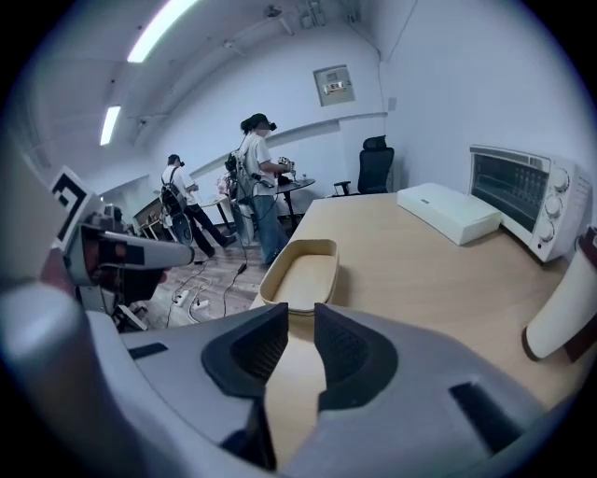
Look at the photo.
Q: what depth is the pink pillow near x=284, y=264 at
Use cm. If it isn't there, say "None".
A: None
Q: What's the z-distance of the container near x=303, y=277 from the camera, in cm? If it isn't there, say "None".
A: ~27.0 cm
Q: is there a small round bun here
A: no
